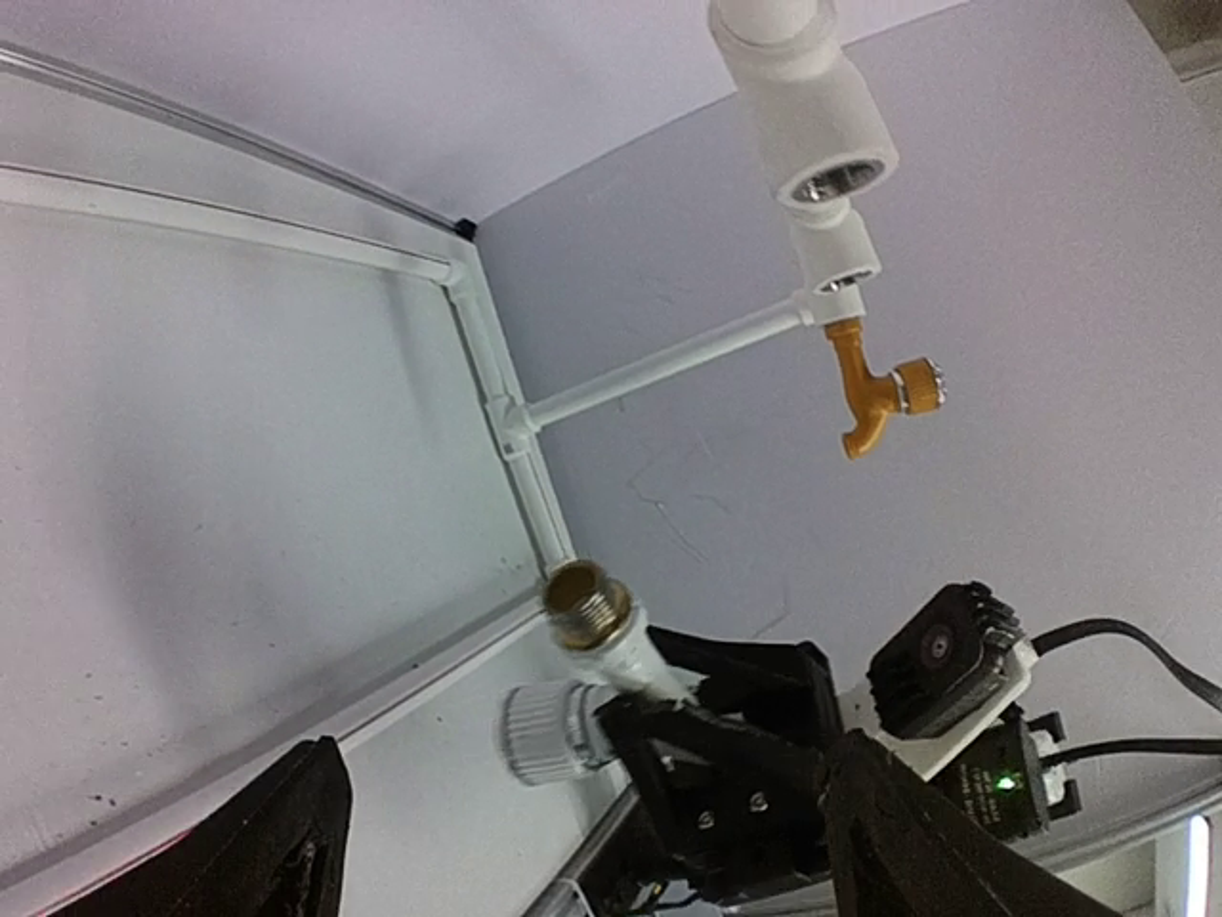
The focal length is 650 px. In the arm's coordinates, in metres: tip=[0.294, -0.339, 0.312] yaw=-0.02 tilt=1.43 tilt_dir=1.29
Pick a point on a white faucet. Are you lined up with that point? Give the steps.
White faucet: pixel (594, 639)
Going straight down, the gripper lands at: (25, 789)
Offset right in the image ≈ 0.048 m
Offset up in the image ≈ 0.059 m
Image right, in the arm's axes = (cos(yaw), sin(yaw)) = (cos(-0.02), sin(-0.02)) = (1.000, -0.020)
Image up, in the arm's axes = (-sin(yaw), cos(yaw)) = (0.020, 1.000)
Move = offset right × image right + offset up × image up = 0.048 × (1.000, -0.020) + 0.059 × (0.020, 1.000) = (0.049, 0.058) m
Target = tip + move = (0.294, -0.339) + (0.049, 0.058) = (0.343, -0.281) m
Length of the move = √(0.049² + 0.058²) = 0.076 m
Lined up (within 0.02 m)? 0.076 ≥ 0.02, so no
